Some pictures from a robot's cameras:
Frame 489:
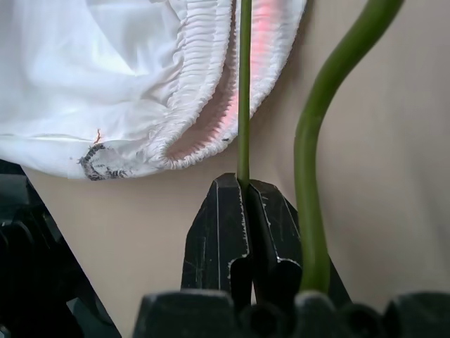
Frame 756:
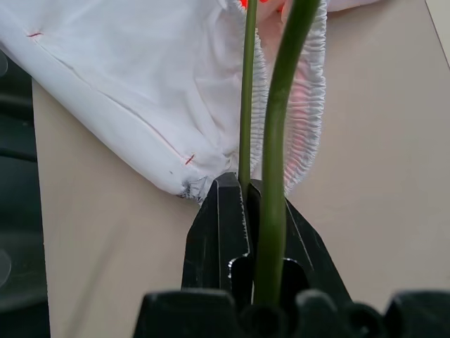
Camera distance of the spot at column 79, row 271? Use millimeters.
About 192 mm

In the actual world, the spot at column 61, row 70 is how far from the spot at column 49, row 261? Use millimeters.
About 133 mm

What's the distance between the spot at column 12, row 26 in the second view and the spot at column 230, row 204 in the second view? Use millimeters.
About 227 mm

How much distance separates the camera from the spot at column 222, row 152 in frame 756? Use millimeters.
About 175 mm

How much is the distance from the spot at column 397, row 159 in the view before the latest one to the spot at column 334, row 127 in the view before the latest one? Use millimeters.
About 30 mm

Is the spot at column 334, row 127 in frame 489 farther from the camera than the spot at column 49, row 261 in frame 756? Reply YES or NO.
NO

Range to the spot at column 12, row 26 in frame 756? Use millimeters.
About 197 mm

